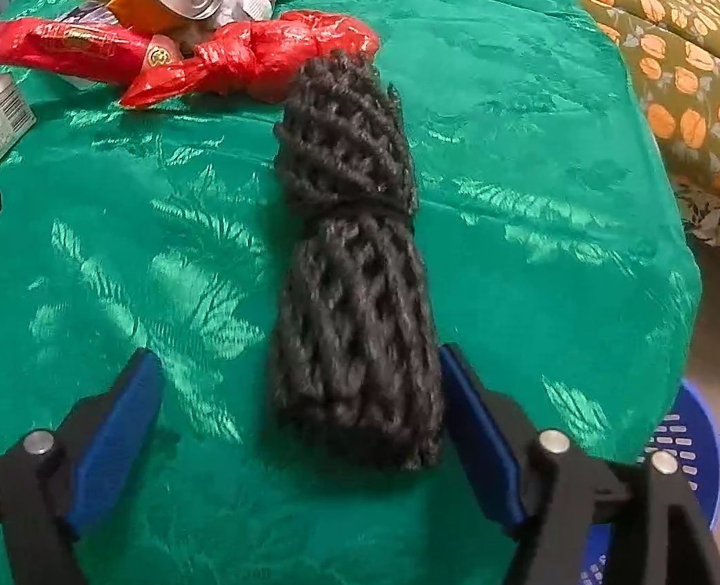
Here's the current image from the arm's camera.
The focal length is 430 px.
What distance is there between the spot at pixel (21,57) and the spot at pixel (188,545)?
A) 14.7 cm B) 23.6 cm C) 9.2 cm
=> B
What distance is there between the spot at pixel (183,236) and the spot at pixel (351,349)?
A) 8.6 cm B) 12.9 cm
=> A
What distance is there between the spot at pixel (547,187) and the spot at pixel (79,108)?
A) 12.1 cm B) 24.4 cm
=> B
